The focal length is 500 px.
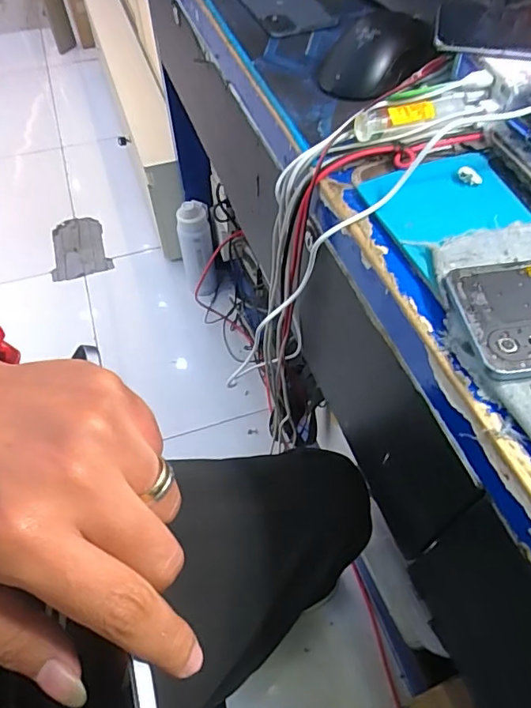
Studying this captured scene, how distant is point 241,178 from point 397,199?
75.3 centimetres

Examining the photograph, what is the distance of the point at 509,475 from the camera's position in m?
0.250

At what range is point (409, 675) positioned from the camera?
0.860 meters

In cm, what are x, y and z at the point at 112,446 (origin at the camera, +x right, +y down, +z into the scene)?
(-5.5, 3.4, 18.3)

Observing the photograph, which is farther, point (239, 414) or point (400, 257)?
point (239, 414)

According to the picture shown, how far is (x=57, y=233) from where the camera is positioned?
5.118 ft

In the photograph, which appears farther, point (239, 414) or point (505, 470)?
point (239, 414)

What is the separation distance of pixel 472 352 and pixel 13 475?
230 mm

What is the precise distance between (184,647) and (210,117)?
3.008 ft

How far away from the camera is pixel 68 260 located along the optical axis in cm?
150.9

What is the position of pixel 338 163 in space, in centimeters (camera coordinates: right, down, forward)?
(5.5, -14.3, 37.8)

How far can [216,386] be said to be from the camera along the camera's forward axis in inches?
48.71

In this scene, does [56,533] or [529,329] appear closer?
[56,533]

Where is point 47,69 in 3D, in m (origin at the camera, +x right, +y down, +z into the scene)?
(-1.004, -1.314, 2.325)

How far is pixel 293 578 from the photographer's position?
0.435 m

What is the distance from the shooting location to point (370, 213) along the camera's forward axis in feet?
1.137

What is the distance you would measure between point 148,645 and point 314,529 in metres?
0.296

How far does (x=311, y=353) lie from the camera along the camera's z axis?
0.523 metres

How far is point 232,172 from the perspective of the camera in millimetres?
1041

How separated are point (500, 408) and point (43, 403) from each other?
8.54 inches

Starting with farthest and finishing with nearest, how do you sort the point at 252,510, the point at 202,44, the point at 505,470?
the point at 202,44 → the point at 252,510 → the point at 505,470

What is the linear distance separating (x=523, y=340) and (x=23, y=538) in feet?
0.810

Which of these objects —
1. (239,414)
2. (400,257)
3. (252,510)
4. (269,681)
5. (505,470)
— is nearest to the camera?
(505,470)
